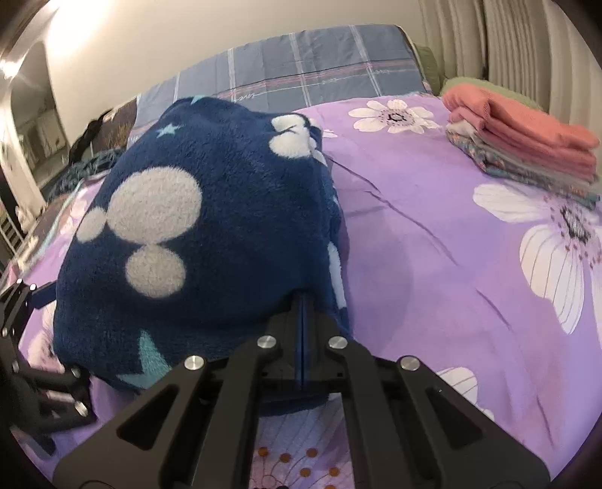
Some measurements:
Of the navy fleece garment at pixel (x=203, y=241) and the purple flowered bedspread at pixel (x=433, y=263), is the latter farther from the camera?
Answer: Yes
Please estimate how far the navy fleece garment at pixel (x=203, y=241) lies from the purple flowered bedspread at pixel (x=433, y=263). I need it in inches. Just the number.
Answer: 5.3
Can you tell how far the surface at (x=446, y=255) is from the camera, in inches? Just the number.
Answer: 5.2
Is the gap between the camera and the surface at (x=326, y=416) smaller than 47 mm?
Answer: No
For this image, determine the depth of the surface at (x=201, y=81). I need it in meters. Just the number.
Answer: 0.843
